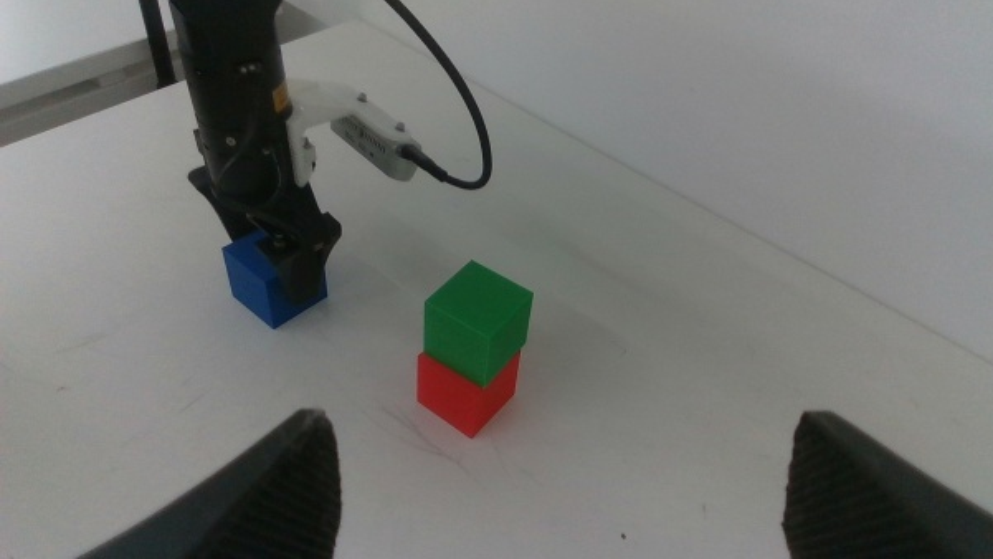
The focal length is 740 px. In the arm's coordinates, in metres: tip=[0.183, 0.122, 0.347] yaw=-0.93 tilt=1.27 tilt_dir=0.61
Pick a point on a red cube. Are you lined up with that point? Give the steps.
Red cube: at (466, 389)
Where the gripper would land, going straight down: below the image
Offset right in the image ≈ -0.016 m
Offset up in the image ≈ 0.254 m
Image right, in the arm's axes = (cos(yaw), sin(yaw)) = (cos(-0.93), sin(-0.93)) = (0.598, -0.802)
Image up, in the arm's axes = (-sin(yaw), cos(yaw)) = (0.802, 0.598)
Move = offset right × image right + offset up × image up = -0.016 × (0.598, -0.802) + 0.254 × (0.802, 0.598) = (0.194, 0.165) m
Target = tip + move = (0.183, 0.122) + (0.194, 0.165) = (0.377, 0.287) m
Length of the move = √(0.194² + 0.165²) = 0.255 m
Lined up (within 0.02 m)? 0.255 ≥ 0.02, so no
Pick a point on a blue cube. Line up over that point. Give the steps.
Blue cube: at (271, 278)
Where the gripper would land, going straight down: below the image
Offset right in the image ≈ -0.159 m
Offset up in the image ≈ 0.332 m
Image right, in the arm's axes = (cos(yaw), sin(yaw)) = (cos(-0.93), sin(-0.93)) = (0.598, -0.802)
Image up, in the arm's axes = (-sin(yaw), cos(yaw)) = (0.802, 0.598)
Move = offset right × image right + offset up × image up = -0.159 × (0.598, -0.802) + 0.332 × (0.802, 0.598) = (0.171, 0.326) m
Target = tip + move = (0.183, 0.122) + (0.171, 0.326) = (0.354, 0.448) m
Length of the move = √(0.171² + 0.326²) = 0.368 m
Lined up before moving (within 0.02 m)? 0.368 ≥ 0.02, so no
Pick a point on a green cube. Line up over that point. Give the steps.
Green cube: at (479, 315)
Where the gripper would land, going straight down: below the image
Offset right in the image ≈ -0.013 m
Offset up in the image ≈ 0.260 m
Image right, in the arm's axes = (cos(yaw), sin(yaw)) = (cos(-0.93), sin(-0.93)) = (0.598, -0.802)
Image up, in the arm's axes = (-sin(yaw), cos(yaw)) = (0.802, 0.598)
Move = offset right × image right + offset up × image up = -0.013 × (0.598, -0.802) + 0.260 × (0.802, 0.598) = (0.201, 0.166) m
Target = tip + move = (0.183, 0.122) + (0.201, 0.166) = (0.384, 0.288) m
Length of the move = √(0.201² + 0.166²) = 0.261 m
Lined up before moving (within 0.02 m)? 0.261 ≥ 0.02, so no
